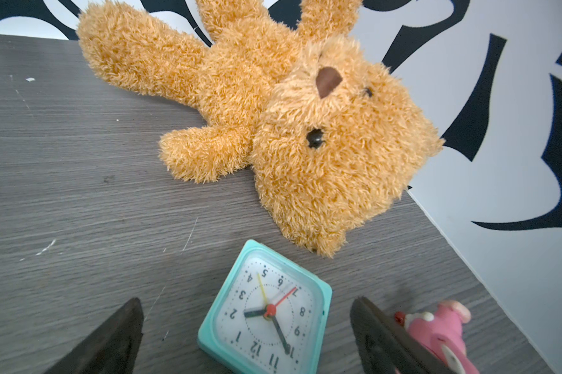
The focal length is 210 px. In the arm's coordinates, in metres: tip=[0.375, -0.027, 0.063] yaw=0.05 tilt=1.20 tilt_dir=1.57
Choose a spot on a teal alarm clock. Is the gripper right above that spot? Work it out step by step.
Teal alarm clock: pixel (264, 310)
Spot straight below the gripper: (247, 320)
Error right in the picture ≈ 0.009 m
Error up in the picture ≈ 0.005 m
Picture right, in the arm's axes = (cos(yaw), sin(yaw)) = (cos(0.05), sin(0.05)) = (0.999, 0.050)
Picture up, in the arm's axes = (-sin(yaw), cos(yaw)) = (-0.050, 0.999)
Move = error right * picture right + error up * picture up = 0.009 * (0.999, 0.050) + 0.005 * (-0.050, 0.999) = (0.009, 0.005) m
Goal = tip + move = (0.375, -0.027) + (0.009, 0.005) = (0.384, -0.022) m
Distance to move = sqrt(0.009^2 + 0.005^2) = 0.010 m
Lined up (within 0.02 m)? 0.010 < 0.02, so yes
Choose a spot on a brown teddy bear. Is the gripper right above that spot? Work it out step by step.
Brown teddy bear: pixel (287, 118)
Spot straight below the gripper: (247, 320)
Error right in the picture ≈ 0.017 m
Error up in the picture ≈ 0.098 m
Picture right, in the arm's axes = (cos(yaw), sin(yaw)) = (cos(0.05), sin(0.05)) = (0.999, 0.050)
Picture up, in the arm's axes = (-sin(yaw), cos(yaw)) = (-0.050, 0.999)
Move = error right * picture right + error up * picture up = 0.017 * (0.999, 0.050) + 0.098 * (-0.050, 0.999) = (0.012, 0.099) m
Goal = tip + move = (0.375, -0.027) + (0.012, 0.099) = (0.387, 0.072) m
Distance to move = sqrt(0.012^2 + 0.099^2) = 0.100 m
Lined up (within 0.02 m)? 0.100 >= 0.02, so no
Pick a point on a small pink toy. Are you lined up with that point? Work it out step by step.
Small pink toy: pixel (436, 330)
Spot straight below the gripper: (247, 320)
Error right in the picture ≈ 0.116 m
Error up in the picture ≈ 0.001 m
Picture right, in the arm's axes = (cos(yaw), sin(yaw)) = (cos(0.05), sin(0.05)) = (0.999, 0.050)
Picture up, in the arm's axes = (-sin(yaw), cos(yaw)) = (-0.050, 0.999)
Move = error right * picture right + error up * picture up = 0.116 * (0.999, 0.050) + 0.001 * (-0.050, 0.999) = (0.116, 0.007) m
Goal = tip + move = (0.375, -0.027) + (0.116, 0.007) = (0.491, -0.020) m
Distance to move = sqrt(0.116^2 + 0.007^2) = 0.116 m
Lined up (within 0.02 m)? 0.116 >= 0.02, so no
